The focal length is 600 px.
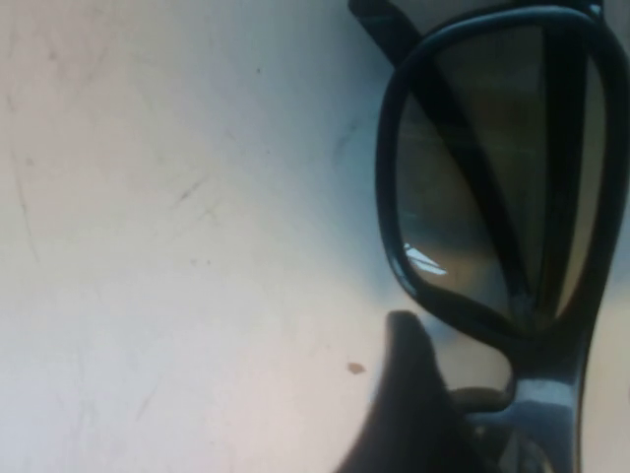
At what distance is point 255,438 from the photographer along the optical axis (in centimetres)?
15.5

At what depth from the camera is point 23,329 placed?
14.5 centimetres

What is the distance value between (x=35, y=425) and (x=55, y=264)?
0.146 ft

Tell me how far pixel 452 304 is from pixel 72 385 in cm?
9.5

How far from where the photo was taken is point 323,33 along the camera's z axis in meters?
0.126

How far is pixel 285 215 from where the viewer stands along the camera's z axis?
0.138 metres

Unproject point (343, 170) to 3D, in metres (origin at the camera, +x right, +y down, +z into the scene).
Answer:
(0.007, -0.018, 0.135)

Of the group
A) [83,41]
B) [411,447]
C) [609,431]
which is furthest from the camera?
[609,431]

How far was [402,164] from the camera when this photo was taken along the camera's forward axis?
0.436 feet

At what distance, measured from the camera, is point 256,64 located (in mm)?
128

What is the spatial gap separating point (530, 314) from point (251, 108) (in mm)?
80

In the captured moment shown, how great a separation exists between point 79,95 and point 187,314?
55mm

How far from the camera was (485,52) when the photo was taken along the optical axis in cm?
12.6

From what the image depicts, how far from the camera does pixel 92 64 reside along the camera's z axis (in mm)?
127

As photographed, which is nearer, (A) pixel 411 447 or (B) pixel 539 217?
(A) pixel 411 447

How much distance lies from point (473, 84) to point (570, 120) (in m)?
0.022

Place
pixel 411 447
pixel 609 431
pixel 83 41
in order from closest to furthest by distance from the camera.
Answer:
pixel 411 447 → pixel 83 41 → pixel 609 431

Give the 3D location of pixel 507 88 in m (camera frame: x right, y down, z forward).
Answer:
(0.041, -0.034, 0.128)

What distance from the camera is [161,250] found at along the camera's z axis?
14.0 cm

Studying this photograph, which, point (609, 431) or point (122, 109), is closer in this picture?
point (122, 109)

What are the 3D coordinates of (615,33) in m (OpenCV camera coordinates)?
(0.063, -0.045, 0.126)

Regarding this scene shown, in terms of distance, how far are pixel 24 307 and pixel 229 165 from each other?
61 mm

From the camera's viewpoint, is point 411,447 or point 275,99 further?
point 275,99
